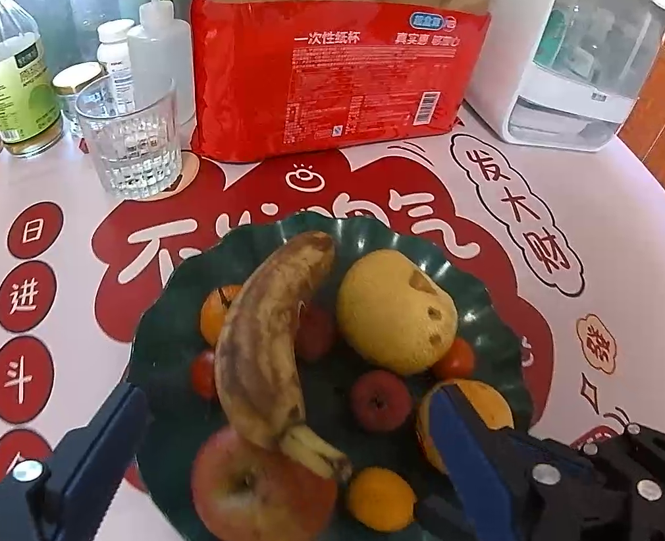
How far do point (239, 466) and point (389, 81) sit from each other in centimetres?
31.6

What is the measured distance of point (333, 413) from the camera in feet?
0.732

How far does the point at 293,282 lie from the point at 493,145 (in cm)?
35.0

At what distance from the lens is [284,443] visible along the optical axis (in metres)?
0.139

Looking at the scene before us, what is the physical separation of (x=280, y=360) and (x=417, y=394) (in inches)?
4.27

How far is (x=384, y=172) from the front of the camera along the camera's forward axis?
0.370 metres

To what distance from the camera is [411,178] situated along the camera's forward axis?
0.372m

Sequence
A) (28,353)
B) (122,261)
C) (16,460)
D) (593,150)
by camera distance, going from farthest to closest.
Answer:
(593,150) > (122,261) > (28,353) > (16,460)

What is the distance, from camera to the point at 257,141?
325 millimetres

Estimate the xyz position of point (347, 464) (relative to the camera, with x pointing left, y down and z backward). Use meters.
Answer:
(-0.007, 0.070, -0.135)

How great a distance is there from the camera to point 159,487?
0.164 meters

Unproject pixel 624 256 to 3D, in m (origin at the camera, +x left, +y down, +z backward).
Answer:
(-0.334, -0.019, -0.372)

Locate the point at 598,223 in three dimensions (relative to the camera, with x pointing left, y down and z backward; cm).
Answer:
(-31.2, -5.6, -39.5)

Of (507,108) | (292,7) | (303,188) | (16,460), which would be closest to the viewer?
(16,460)

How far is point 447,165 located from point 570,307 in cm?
18.5

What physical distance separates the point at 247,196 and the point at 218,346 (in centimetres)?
18.3

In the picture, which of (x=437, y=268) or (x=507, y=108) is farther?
(x=507, y=108)

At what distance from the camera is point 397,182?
36.5cm

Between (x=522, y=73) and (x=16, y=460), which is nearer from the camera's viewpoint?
(x=16, y=460)

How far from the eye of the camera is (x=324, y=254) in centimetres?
23.2

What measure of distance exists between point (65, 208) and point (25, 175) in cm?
8.4

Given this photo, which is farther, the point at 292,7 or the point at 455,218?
the point at 455,218

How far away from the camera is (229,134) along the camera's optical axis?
0.313m
